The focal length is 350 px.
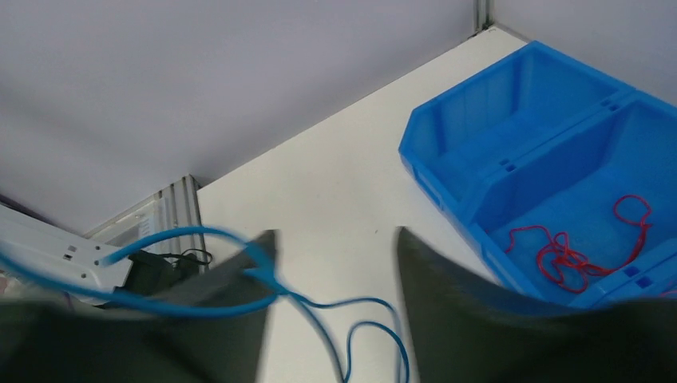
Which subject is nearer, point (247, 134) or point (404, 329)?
point (404, 329)

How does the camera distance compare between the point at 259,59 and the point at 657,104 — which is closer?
the point at 657,104

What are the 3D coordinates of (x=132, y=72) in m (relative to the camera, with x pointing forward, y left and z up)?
(0.562, 0.341, 0.201)

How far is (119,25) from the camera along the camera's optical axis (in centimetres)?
51.2

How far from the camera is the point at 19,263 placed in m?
0.36

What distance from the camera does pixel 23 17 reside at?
0.47 metres

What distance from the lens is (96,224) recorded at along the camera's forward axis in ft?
2.43

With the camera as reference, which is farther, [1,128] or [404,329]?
[1,128]

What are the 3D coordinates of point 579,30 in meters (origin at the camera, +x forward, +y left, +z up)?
(0.557, -0.392, 0.268)

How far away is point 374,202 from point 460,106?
0.19 metres

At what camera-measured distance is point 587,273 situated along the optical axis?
0.39m

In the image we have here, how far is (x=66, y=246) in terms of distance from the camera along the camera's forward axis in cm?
40.3

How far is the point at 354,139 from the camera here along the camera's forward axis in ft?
2.11

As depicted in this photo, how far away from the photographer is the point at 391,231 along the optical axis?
50.5 cm

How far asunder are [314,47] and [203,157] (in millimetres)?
322

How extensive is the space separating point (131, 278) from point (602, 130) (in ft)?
2.01

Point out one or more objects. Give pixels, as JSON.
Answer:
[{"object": "blue cable", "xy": [355, 307]}]

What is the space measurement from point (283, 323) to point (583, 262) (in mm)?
382
